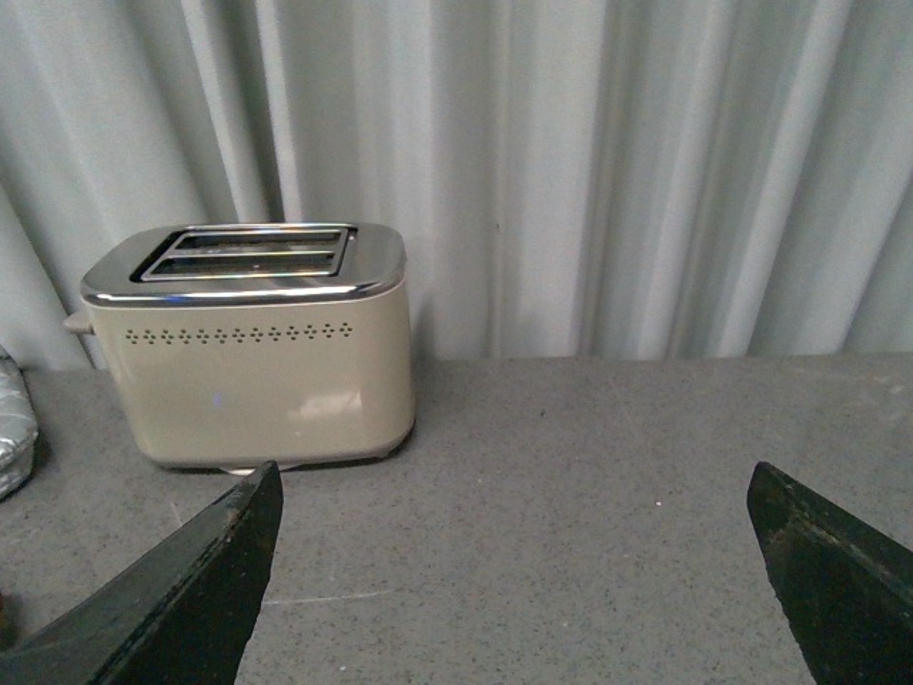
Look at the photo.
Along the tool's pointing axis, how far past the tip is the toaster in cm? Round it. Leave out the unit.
30
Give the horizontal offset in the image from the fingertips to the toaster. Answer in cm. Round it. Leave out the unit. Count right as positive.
-16
